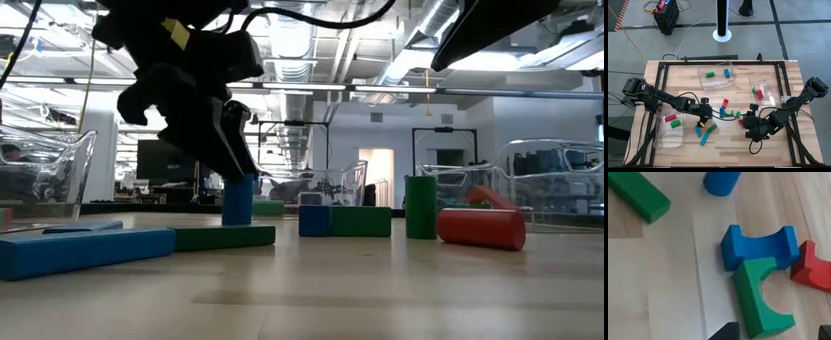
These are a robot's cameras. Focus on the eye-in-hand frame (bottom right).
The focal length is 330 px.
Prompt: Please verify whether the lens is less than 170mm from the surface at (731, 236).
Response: no

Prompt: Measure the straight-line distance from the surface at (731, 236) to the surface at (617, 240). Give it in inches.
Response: 3.7in

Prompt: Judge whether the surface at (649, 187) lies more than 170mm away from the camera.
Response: yes

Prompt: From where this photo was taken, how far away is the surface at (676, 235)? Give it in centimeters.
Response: 29.3cm

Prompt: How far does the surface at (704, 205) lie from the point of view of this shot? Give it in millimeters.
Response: 315mm

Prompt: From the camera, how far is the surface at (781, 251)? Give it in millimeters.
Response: 290mm

